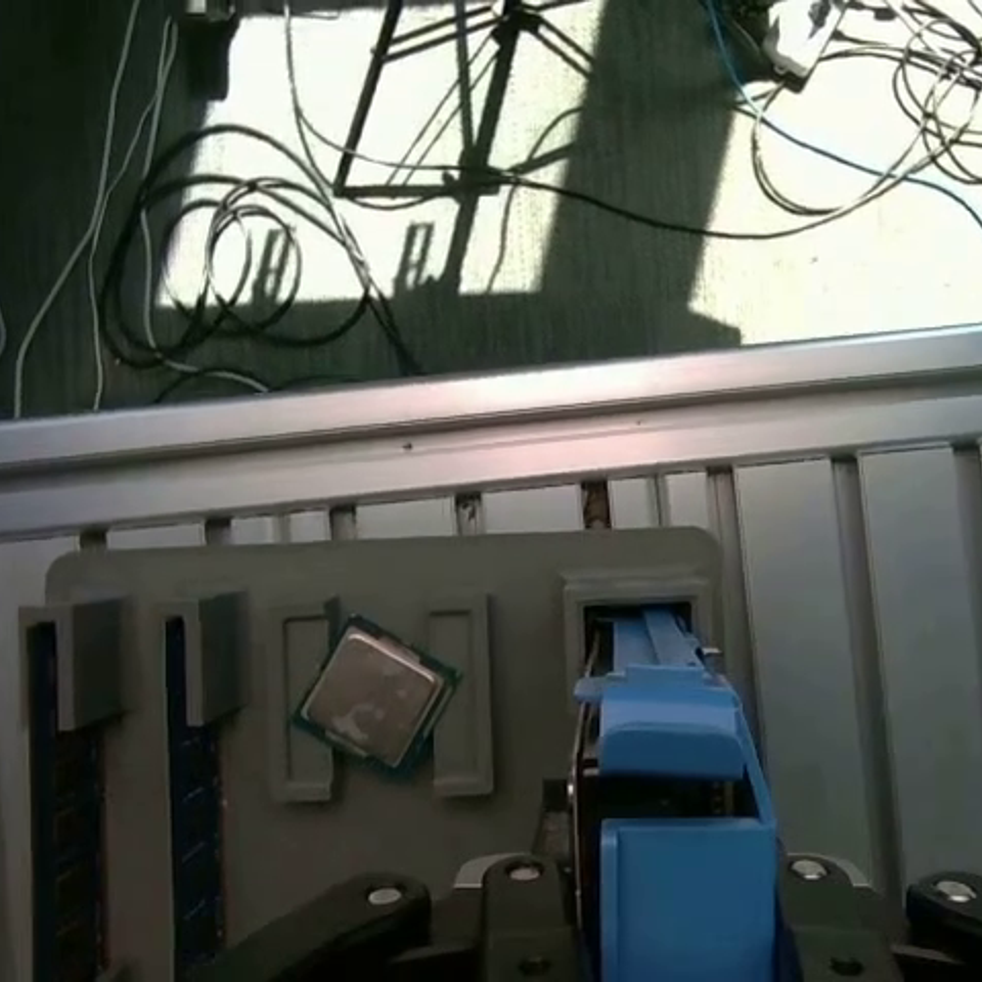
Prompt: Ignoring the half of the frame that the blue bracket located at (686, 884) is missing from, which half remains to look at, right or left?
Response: right

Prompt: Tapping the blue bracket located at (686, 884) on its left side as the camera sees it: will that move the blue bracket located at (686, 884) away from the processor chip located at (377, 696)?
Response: yes

